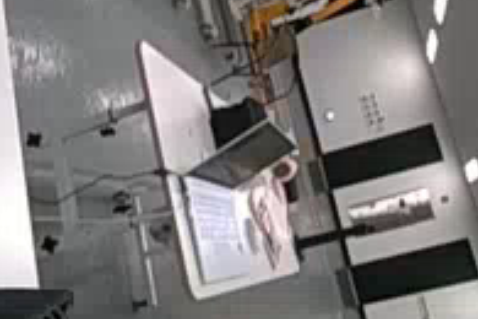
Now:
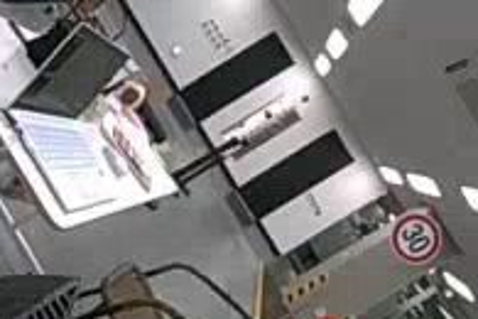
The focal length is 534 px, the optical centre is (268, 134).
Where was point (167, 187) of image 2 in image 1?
[291, 267]
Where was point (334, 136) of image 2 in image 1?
[465, 245]
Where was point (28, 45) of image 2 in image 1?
[213, 113]
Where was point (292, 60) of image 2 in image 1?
[442, 156]
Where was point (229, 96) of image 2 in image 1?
[368, 173]
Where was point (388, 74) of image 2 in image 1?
out of view
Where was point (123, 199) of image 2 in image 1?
[251, 276]
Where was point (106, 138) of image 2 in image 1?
[252, 210]
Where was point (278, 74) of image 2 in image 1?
[423, 166]
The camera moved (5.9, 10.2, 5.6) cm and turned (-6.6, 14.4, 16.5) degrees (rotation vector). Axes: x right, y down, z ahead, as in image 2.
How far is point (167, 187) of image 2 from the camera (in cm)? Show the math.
Match in image 1: (291, 267)
Lens distortion: small
Corrected for the turn = (291, 267) rotated by (6.6, -14.4, -16.5) degrees = (186, 212)
Disparity in y = 212 − 187 = 25 px
Pixels from centre = 212 − 134 = 78 px
Depth = (focal length × move down − pixels from centre × move ahead) / disparity = (534 × 10.2 − 78 × 5.6) / 25 = (5446.8 − 436.8) / 25 = 5010 / 25 = 200.4 cm
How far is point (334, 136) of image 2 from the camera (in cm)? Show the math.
Match in image 1: (465, 245)
Lens distortion: small
Corrected for the turn = (465, 245) rotated by (6.6, -14.4, -16.5) degrees = (336, 140)
Disparity in y = 140 − 136 = 4 px, too small to triangulate
Depth by eye ≈ 957.5 cm
